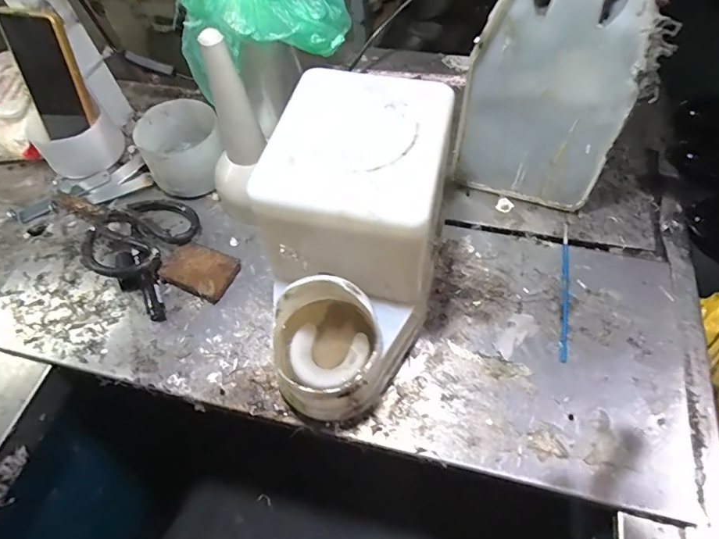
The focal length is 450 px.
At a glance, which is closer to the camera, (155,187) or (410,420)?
(410,420)

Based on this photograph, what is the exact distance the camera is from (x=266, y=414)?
1.262ft

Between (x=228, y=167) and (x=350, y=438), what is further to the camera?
(x=228, y=167)

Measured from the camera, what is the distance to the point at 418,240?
0.308 m

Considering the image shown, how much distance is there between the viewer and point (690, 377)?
38.4 centimetres

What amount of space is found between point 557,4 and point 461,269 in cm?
23.6

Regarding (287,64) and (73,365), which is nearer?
(73,365)

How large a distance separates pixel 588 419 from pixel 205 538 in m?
0.434

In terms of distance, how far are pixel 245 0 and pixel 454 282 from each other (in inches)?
12.45

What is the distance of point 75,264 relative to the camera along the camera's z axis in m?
0.479

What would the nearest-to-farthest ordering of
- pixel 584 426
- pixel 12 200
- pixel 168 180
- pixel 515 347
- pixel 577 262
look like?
pixel 584 426, pixel 515 347, pixel 577 262, pixel 168 180, pixel 12 200

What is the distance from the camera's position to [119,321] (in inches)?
17.44

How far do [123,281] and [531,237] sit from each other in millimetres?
422

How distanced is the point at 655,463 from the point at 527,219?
25.5 cm

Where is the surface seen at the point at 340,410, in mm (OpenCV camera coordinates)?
(-15, 114, 361)

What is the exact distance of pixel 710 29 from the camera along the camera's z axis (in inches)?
29.33

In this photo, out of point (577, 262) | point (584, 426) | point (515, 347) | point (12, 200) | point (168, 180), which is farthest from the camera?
point (12, 200)

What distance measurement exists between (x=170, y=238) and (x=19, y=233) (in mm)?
190

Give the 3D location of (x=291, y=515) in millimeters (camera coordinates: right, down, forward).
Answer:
(-81, 297, 540)

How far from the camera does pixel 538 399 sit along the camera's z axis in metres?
0.378

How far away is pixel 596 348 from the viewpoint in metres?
0.399

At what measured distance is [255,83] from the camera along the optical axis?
47.0cm

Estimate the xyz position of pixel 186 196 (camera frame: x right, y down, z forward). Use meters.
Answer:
(-0.199, -0.084, 0.520)
